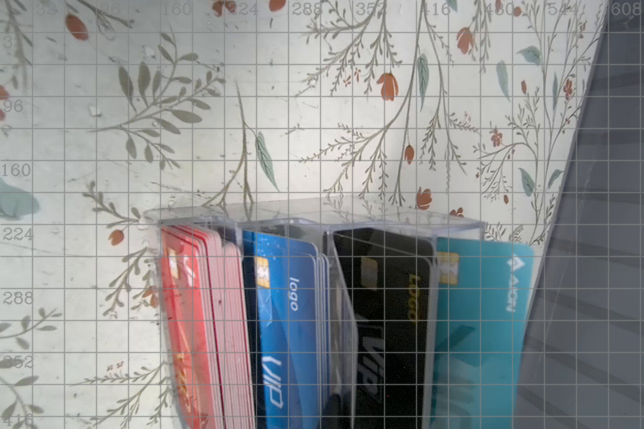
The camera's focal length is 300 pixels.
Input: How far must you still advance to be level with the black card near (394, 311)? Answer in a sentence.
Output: That'd be 2.0 cm.
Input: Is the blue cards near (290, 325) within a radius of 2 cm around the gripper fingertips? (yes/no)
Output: no
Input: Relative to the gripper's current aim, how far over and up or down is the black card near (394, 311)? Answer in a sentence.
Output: Go 1.6 cm right and 2.0 cm up.
